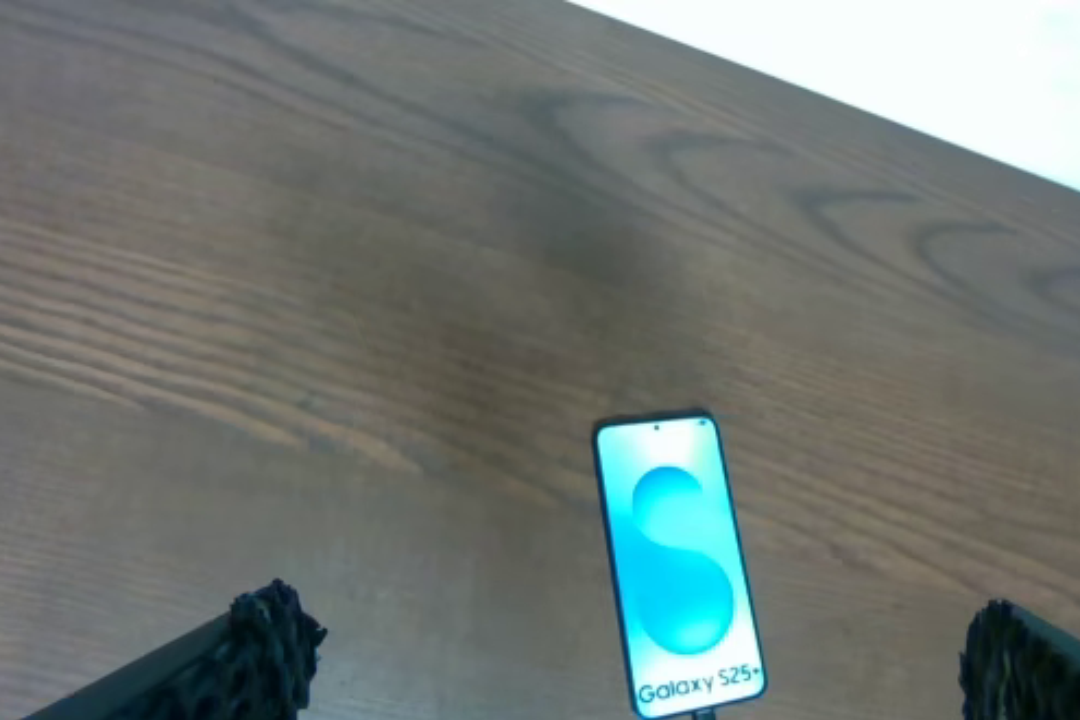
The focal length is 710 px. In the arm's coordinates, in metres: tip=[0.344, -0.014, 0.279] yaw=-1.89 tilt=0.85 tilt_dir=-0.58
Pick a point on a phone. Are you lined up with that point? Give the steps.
Phone: at (692, 653)
Going straight down, the gripper lands at: (470, 652)
Error right in the image ≈ 0.115 m
Error up in the image ≈ 0.001 m
Image right, in the arm's axes = (cos(yaw), sin(yaw)) = (cos(-1.89), sin(-1.89)) = (-0.314, -0.949)
Image up, in the arm's axes = (-sin(yaw), cos(yaw)) = (0.949, -0.314)
Move = error right × image right + error up × image up = 0.115 × (-0.314, -0.949) + 0.001 × (0.949, -0.314) = (-0.035, -0.109) m
Goal = tip + move = (0.344, -0.014) + (-0.035, -0.109) = (0.309, -0.123) m
Distance to move = √((-0.035)² + (-0.109)²) = 0.114 m
Lined up (within 0.02 m)? 0.114 ≥ 0.02, so no
